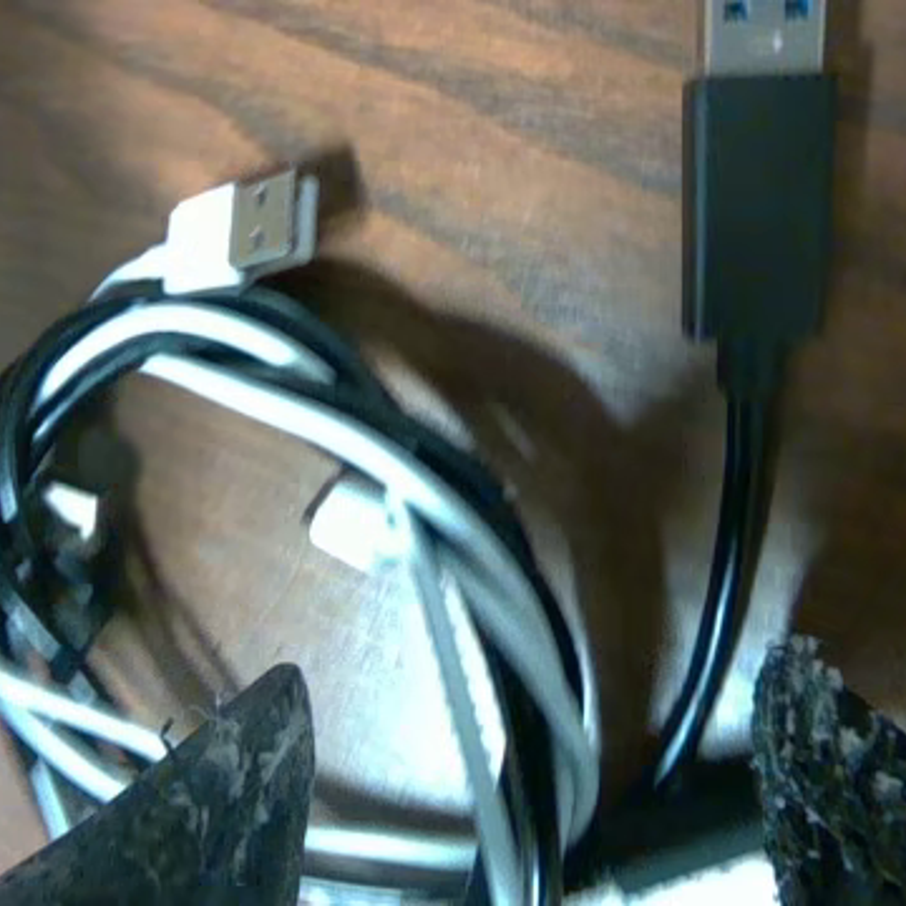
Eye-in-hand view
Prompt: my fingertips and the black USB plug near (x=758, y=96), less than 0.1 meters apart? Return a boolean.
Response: true

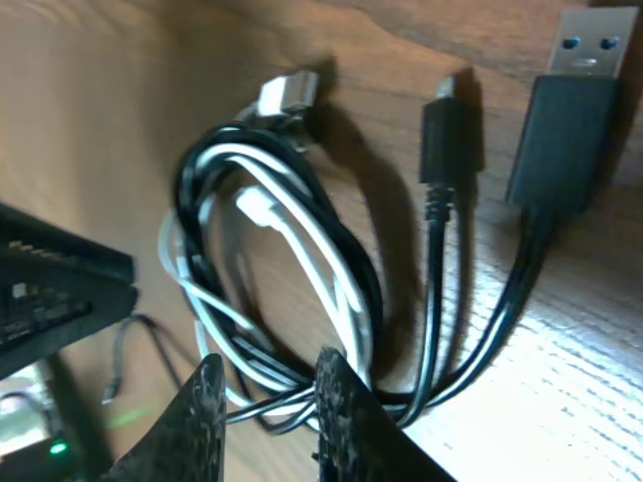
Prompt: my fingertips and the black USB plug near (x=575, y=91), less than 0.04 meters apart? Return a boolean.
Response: false

